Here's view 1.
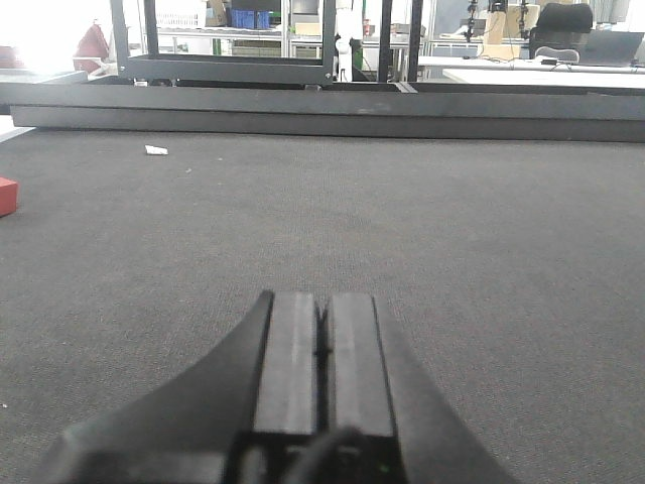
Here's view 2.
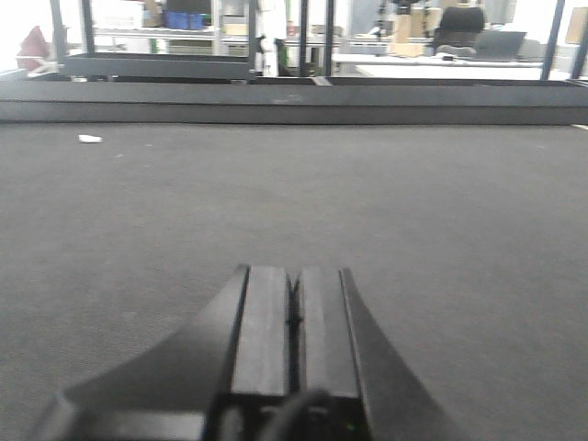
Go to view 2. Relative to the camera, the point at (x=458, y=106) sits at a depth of 0.971m.
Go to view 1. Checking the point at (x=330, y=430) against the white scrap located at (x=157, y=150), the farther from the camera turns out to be the white scrap located at (x=157, y=150).
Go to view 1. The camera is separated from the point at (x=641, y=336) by 0.359m.
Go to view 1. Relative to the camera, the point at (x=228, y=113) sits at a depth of 0.920m.
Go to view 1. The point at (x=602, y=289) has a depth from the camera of 0.424m.
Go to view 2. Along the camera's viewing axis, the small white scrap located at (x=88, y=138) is 0.815m out.
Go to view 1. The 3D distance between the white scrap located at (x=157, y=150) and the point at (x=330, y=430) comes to 0.778m.
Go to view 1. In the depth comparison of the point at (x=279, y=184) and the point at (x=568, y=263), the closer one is the point at (x=568, y=263).
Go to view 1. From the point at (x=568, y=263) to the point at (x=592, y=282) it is 0.037m.
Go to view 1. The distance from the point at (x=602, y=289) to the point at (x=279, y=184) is 0.392m.
